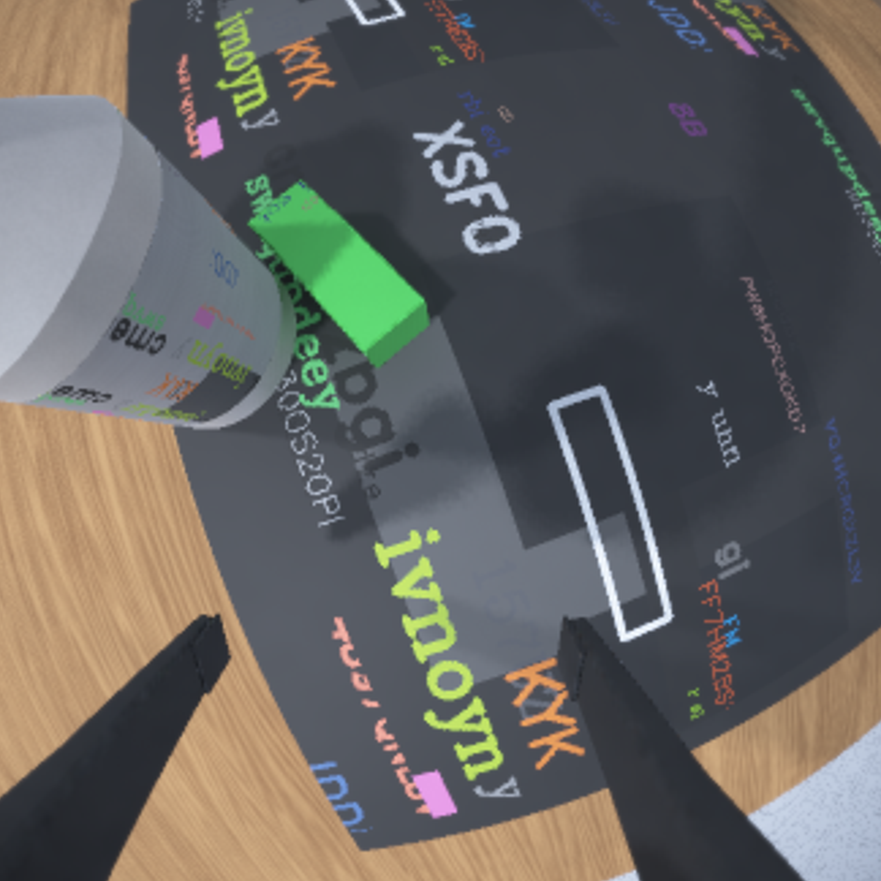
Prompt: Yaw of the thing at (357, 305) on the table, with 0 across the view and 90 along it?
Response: ~49 degrees

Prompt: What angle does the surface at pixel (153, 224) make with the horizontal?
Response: ~89 degrees

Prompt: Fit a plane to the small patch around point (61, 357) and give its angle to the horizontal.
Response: ~90 degrees

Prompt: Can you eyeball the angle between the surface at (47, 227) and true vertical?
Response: ~34 degrees

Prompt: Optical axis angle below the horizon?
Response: ~86 degrees

